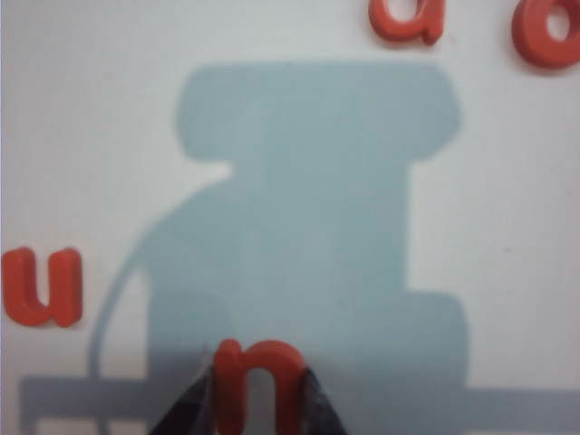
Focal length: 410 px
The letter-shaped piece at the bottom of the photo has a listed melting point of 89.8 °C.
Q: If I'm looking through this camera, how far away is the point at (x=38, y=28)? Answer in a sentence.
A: The camera sees the point at (x=38, y=28) at a depth of 12.5 centimeters.
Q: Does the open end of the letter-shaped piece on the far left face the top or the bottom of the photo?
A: Its open end faces the top of the photo.
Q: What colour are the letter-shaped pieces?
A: The letter-shaped pieces are red.
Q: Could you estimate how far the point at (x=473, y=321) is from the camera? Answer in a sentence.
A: The camera's distance to the point at (x=473, y=321) comes out to 12.4 centimeters.
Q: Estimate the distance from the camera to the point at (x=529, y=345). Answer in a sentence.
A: In this image, the depth of the point at (x=529, y=345) is roughly 12.4 centimeters.
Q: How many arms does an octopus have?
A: An octopus has eight arms.
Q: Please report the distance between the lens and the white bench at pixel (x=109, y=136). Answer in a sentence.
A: The camera's distance to the white bench at pixel (x=109, y=136) comes out to 12.5 centimeters.
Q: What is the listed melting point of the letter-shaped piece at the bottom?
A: Its listed melting point is 89.8 °C.
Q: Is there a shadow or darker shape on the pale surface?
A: Yes, there is.
